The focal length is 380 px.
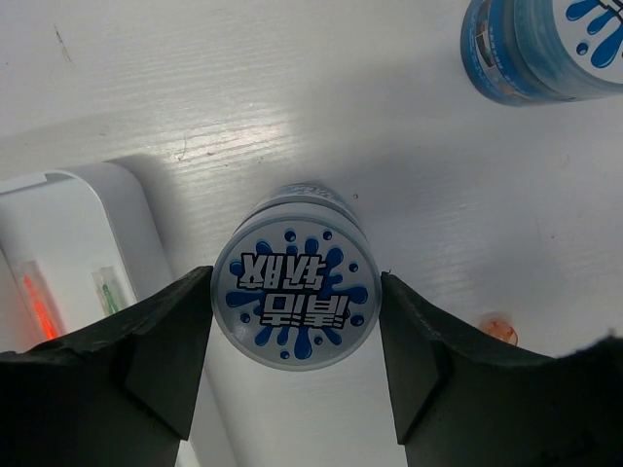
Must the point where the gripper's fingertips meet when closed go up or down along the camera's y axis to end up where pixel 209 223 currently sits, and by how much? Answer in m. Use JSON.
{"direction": "up", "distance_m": 0.024}

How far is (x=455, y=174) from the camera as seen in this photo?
196 millimetres

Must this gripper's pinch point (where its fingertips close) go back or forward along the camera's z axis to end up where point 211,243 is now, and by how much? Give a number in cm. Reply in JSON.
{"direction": "forward", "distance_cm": 5.7}

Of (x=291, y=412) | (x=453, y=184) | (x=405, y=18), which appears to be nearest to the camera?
(x=405, y=18)

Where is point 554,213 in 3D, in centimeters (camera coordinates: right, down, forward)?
(12.9, -1.2, 20.0)

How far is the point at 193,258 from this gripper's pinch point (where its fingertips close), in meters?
0.084

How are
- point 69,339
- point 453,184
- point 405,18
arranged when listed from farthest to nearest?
1. point 453,184
2. point 405,18
3. point 69,339

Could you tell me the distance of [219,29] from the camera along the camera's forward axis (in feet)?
0.587

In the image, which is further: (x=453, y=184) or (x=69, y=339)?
(x=453, y=184)

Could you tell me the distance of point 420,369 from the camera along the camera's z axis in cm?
9.0

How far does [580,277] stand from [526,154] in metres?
0.078

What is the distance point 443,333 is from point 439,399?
0.047ft

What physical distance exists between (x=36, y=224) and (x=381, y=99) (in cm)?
19.1

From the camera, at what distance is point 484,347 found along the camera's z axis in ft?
0.246

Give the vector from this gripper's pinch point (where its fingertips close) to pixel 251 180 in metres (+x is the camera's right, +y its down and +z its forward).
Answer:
(-0.025, -0.046, 0.048)

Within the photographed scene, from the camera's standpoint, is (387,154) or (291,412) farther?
(291,412)

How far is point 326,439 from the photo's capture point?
0.240 meters

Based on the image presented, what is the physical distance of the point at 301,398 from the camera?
0.761ft

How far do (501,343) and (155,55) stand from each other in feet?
0.621

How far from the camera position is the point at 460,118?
7.42 inches

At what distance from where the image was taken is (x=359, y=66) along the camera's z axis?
0.183 m

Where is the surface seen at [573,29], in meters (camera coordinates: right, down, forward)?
(0.080, -0.063, 0.115)

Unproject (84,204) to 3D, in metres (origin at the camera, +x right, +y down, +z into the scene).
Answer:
(-0.119, -0.017, 0.198)

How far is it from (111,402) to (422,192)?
16.8cm

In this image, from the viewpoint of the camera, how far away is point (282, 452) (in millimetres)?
243

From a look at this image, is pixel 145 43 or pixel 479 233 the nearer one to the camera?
pixel 145 43

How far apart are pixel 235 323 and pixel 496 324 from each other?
0.510 feet
